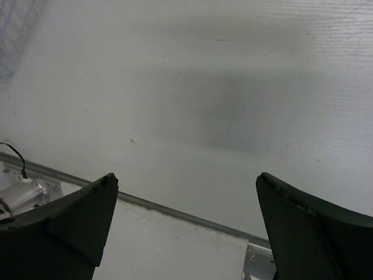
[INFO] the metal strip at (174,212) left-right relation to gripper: Left.
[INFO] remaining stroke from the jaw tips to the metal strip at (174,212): 9.0 cm.
